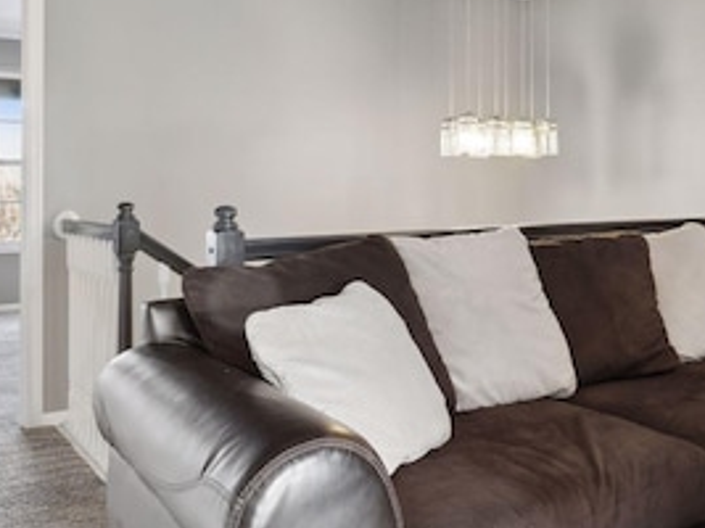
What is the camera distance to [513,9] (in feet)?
16.9

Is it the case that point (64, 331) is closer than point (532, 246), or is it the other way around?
point (532, 246)

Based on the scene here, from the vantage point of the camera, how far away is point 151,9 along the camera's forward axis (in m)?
4.10

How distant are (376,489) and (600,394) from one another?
1.16 m

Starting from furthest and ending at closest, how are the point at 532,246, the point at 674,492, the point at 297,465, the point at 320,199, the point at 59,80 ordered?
the point at 320,199 > the point at 59,80 > the point at 532,246 > the point at 674,492 > the point at 297,465

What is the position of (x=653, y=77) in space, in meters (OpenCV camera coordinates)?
(1.83, -1.13, 4.28)

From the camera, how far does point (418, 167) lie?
4999mm

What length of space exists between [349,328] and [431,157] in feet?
11.0

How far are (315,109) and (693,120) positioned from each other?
2231 mm

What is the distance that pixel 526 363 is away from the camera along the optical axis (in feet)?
7.10

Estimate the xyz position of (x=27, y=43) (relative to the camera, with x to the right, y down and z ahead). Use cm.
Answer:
(-144, -104, 387)

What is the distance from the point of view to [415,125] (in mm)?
4967

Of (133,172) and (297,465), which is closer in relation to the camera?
(297,465)

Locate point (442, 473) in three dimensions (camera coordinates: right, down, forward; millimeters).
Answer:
(203, 440, 1664)

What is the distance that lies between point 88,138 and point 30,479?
5.10ft

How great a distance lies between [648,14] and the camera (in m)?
4.27

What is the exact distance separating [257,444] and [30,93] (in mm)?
3069

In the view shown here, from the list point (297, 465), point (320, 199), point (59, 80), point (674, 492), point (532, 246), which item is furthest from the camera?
point (320, 199)

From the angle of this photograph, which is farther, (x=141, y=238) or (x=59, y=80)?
(x=59, y=80)

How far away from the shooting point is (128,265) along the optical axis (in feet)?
9.38

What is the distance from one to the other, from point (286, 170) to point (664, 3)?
2456 mm

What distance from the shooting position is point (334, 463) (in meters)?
1.28

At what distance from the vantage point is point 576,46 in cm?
481
